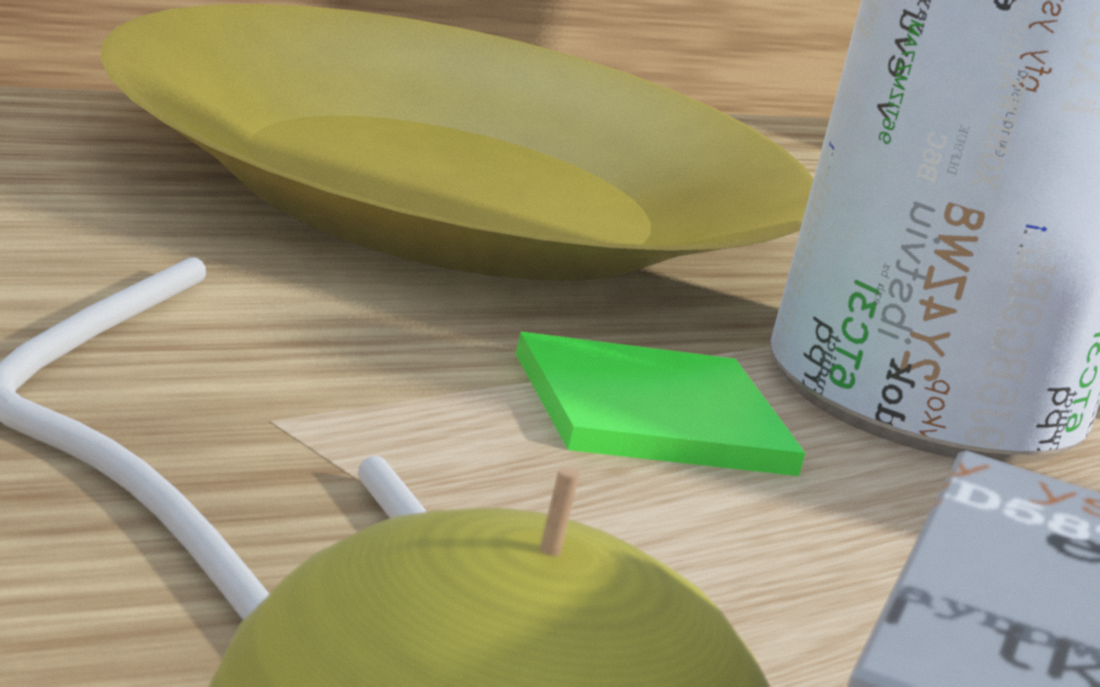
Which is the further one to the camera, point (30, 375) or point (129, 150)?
point (129, 150)

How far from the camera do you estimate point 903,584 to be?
259mm

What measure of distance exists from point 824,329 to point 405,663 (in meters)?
0.286

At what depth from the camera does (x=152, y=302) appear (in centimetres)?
52.6

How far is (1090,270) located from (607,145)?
187 millimetres

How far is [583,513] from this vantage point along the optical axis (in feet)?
1.573

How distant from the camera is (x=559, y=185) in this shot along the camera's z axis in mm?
665

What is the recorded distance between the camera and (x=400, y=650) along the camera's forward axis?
0.281 metres

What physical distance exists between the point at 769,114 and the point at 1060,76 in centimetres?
44.4

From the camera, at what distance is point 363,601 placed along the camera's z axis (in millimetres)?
288

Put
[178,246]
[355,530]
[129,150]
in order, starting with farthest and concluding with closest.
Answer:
1. [129,150]
2. [178,246]
3. [355,530]

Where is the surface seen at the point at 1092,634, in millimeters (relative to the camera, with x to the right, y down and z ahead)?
(55, 29, 258)

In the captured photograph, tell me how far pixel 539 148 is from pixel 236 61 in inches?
3.32

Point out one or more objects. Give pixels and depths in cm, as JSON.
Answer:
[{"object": "plate", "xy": [456, 141], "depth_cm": 68.3}]

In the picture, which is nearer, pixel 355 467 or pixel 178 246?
pixel 355 467

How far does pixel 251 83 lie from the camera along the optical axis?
0.670m

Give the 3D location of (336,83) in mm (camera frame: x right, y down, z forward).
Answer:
(-58, -70, 691)

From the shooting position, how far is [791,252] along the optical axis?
66.9 cm
